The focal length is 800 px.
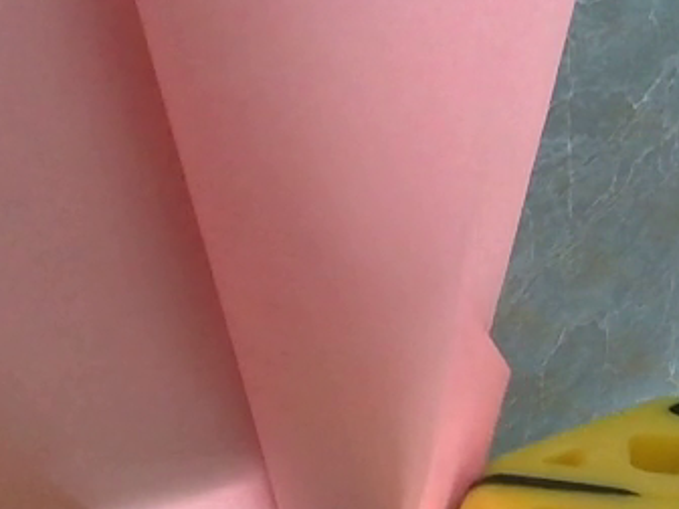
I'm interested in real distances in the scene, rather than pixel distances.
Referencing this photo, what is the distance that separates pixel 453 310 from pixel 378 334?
0.019 meters

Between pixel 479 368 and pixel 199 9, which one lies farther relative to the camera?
pixel 479 368

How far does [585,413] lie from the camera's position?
0.170m

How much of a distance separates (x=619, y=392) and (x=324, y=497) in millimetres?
98

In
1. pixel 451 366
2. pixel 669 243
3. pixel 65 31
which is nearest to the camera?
pixel 65 31

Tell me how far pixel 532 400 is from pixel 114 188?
10.2 cm

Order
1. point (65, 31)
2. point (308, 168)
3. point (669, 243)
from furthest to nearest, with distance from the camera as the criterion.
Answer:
point (669, 243) → point (308, 168) → point (65, 31)

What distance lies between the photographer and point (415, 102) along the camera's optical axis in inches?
3.67

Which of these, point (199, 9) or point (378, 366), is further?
point (378, 366)

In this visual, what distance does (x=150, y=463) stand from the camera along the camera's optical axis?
0.283 ft

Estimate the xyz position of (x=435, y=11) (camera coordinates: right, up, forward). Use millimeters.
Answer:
(10, 27, 91)

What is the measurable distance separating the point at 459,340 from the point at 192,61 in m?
0.064

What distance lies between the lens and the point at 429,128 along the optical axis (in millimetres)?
97

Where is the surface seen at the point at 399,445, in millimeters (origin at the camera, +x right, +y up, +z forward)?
(8, -26, 107)

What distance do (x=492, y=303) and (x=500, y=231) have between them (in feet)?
0.042

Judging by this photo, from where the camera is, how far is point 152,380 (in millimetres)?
83

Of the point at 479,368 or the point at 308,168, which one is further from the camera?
the point at 479,368

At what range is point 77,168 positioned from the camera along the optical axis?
6.8cm

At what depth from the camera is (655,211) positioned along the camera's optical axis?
0.520ft

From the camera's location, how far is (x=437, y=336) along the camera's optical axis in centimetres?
11.0

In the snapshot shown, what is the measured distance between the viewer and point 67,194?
6.8cm

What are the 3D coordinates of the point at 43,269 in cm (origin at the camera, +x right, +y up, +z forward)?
(-2.7, -0.1, 6.9)
